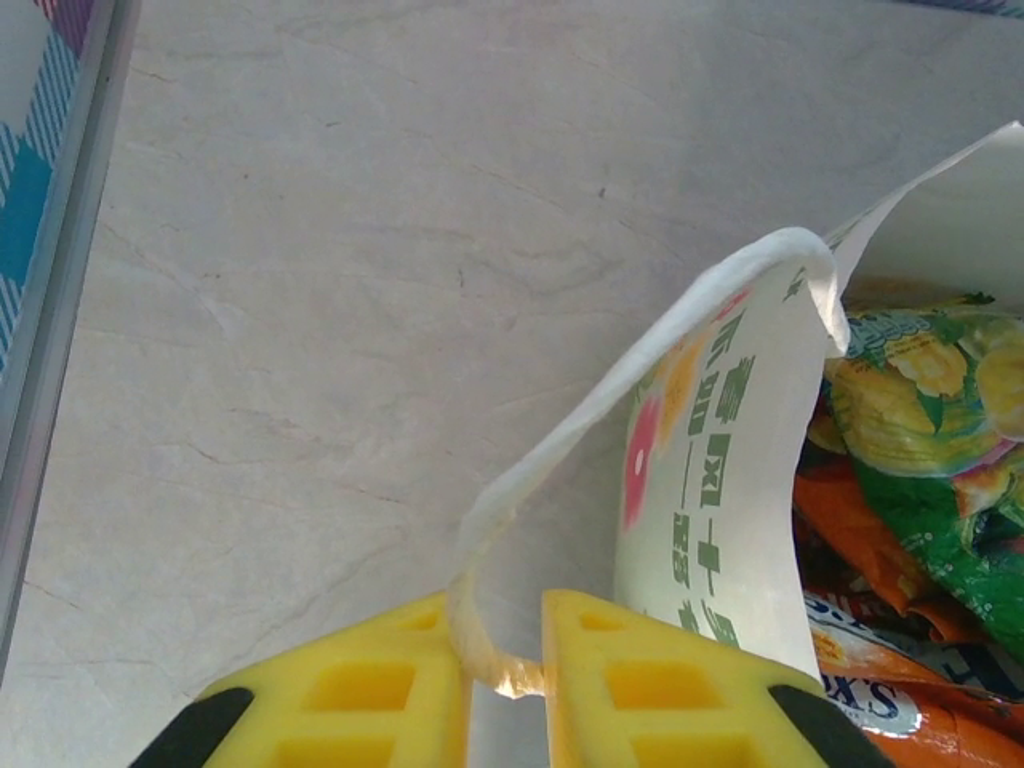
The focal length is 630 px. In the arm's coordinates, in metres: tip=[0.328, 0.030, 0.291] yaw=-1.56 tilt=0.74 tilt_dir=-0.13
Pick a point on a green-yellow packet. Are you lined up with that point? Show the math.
Green-yellow packet: pixel (928, 402)
Going straight down, the gripper lands at: (448, 579)
Error right in the picture ≈ 0.131 m
Error up in the picture ≈ 0.052 m
Picture right, in the arm's axes = (cos(yaw), sin(yaw)) = (cos(-1.56), sin(-1.56)) = (0.011, -1.000)
Picture up, in the arm's axes = (-sin(yaw), cos(yaw)) = (1.000, 0.011)
Move = error right · picture right + error up · picture up = 0.131 · (0.011, -1.000) + 0.052 · (1.000, 0.011) = (0.053, -0.130) m
Target = tip + move = (0.328, 0.030) + (0.053, -0.130) = (0.381, -0.100) m
Distance to move = √(0.053² + (-0.130)²) = 0.140 m
Lined up (within 0.02 m)? 0.140 ≥ 0.02, so no
